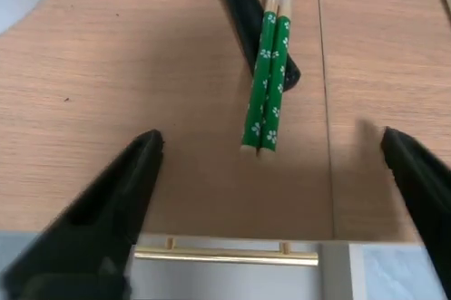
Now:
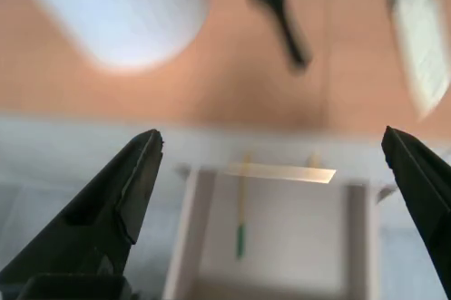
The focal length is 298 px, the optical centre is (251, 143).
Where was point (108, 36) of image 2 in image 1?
out of view
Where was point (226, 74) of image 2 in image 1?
[114, 89]
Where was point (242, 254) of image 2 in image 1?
out of view
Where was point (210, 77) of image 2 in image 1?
[77, 95]
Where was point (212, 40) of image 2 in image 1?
[89, 16]
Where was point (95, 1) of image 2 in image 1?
out of view
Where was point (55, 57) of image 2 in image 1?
out of view
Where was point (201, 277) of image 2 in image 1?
out of view
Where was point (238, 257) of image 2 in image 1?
out of view
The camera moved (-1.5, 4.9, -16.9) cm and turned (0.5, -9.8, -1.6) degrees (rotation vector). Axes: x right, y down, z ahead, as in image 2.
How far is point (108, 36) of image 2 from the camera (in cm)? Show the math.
Match in image 1: out of view, so can't triangulate
Estimated depth ≈ 27.7 cm
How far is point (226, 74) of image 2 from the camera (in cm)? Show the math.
Match in image 1: (114, 89)
Lens distortion: small
Corrected for the turn = (114, 89) rotated by (-0.5, 9.8, 1.6) degrees = (173, 92)
Disparity in x = 173 - 226 = -53 px
Pixels from centre = 173 - 251 = -78 px
Depth = (focal length · move right - pixels from centre · move ahead) / disparity = (298 · (-1.5) - (-78) · (-16.9)) / (-53) = (-447 - 1318.2) / (-53) = -1765.2 / (-53) = 33.3 cm
